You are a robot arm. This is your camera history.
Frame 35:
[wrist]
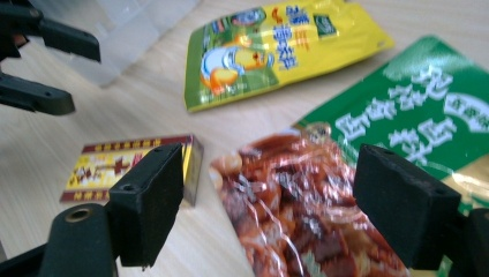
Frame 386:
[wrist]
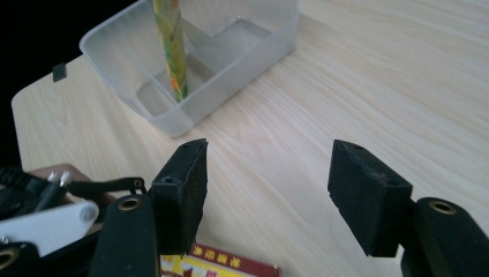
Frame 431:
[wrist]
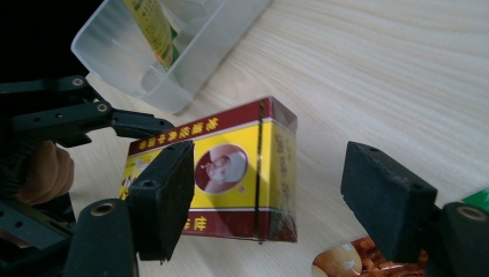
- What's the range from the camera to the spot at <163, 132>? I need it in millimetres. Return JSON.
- {"answer_mm": 156}
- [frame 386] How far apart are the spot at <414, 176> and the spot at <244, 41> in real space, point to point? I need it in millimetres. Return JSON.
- {"answer_mm": 277}
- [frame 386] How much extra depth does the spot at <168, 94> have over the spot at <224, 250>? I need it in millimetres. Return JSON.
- {"answer_mm": 122}
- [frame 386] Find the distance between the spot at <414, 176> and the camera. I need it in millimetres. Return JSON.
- {"answer_mm": 219}
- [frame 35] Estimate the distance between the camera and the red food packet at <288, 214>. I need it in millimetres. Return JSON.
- {"answer_mm": 175}
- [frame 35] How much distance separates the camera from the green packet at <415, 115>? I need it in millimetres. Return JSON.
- {"answer_mm": 191}
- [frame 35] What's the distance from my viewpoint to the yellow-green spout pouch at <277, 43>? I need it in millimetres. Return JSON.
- {"answer_mm": 263}
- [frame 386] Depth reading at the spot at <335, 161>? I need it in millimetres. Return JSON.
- {"answer_mm": 98}
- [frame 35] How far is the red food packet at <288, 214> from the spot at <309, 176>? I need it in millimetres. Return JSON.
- {"answer_mm": 32}
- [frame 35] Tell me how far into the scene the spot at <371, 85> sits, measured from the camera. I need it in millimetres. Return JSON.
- {"answer_mm": 216}
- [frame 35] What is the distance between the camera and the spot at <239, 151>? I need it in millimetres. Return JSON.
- {"answer_mm": 218}
